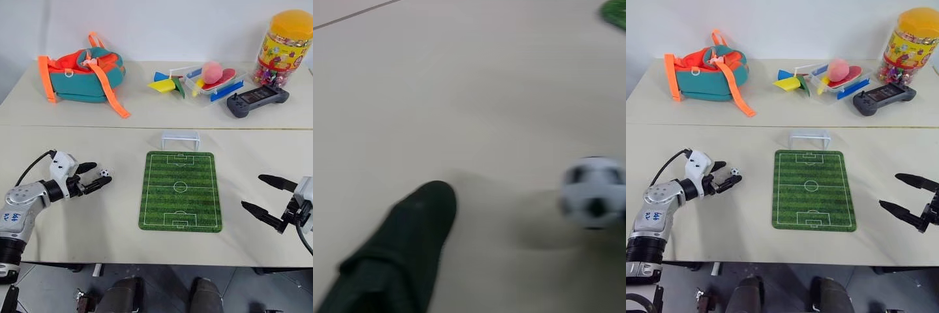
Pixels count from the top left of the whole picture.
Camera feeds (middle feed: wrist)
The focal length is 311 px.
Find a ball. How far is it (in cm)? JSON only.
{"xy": [595, 192], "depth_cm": 8.9}
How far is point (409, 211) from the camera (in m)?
0.07
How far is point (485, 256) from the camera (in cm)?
10.2
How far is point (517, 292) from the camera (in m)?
0.10
